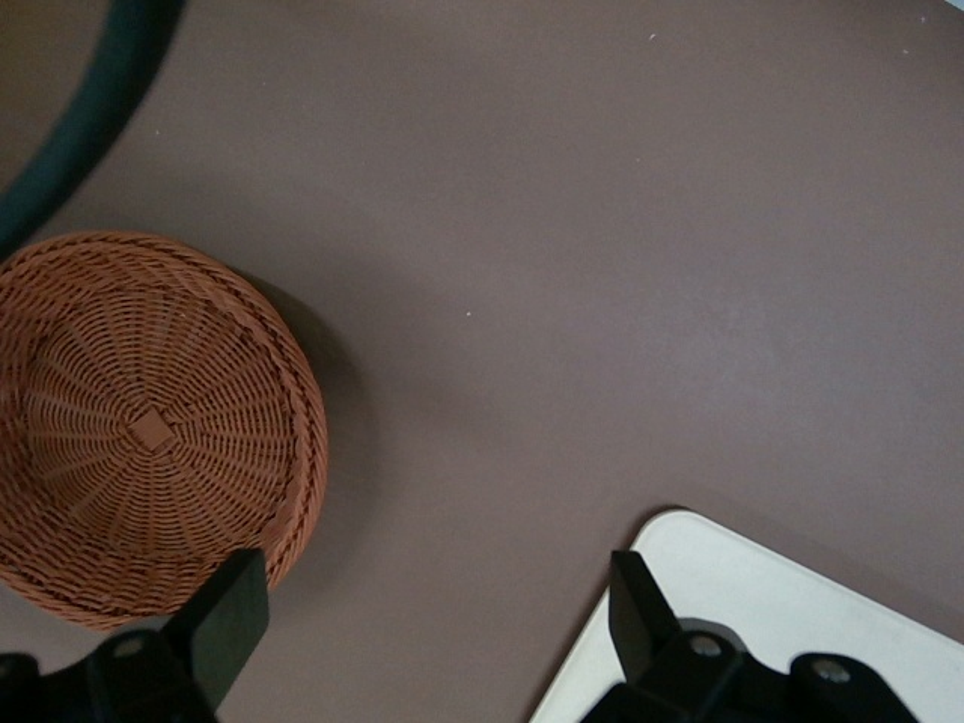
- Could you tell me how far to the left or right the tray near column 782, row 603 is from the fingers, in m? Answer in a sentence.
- Laterally, the tray near column 782, row 603 lies away from the gripper tips by 0.248 meters right.
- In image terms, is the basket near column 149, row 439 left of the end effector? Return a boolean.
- True
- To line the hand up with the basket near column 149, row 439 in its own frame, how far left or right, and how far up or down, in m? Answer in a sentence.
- The in-plane displacement from the gripper axis to the basket near column 149, row 439 amounts to 0.243 meters left and 0.047 meters down.
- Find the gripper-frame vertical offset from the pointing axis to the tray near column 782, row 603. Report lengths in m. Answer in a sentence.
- The gripper's vertical error to the tray near column 782, row 603, expressed in its own frame, is 0.179 meters down.
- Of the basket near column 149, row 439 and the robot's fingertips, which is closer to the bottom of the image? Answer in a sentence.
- The robot's fingertips are nearer the bottom of the image than the basket near column 149, row 439.
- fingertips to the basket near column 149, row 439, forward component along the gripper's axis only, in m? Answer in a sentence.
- To be level with the basket near column 149, row 439, the gripper must still advance 0.277 meters.
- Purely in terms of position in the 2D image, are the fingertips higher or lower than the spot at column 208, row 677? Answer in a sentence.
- In the 2D image, the fingertips appear higher than the spot at column 208, row 677.
